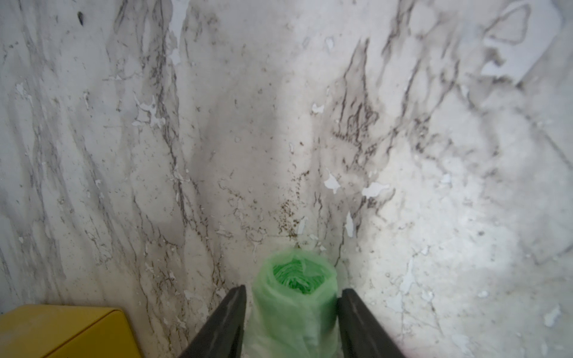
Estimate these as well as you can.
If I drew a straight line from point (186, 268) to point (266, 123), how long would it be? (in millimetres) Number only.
123
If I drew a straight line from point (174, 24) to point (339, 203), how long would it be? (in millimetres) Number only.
133
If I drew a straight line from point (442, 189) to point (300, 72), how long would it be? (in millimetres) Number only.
82
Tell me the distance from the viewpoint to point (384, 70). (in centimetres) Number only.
8.6
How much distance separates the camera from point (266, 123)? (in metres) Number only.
0.109
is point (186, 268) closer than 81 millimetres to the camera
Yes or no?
no
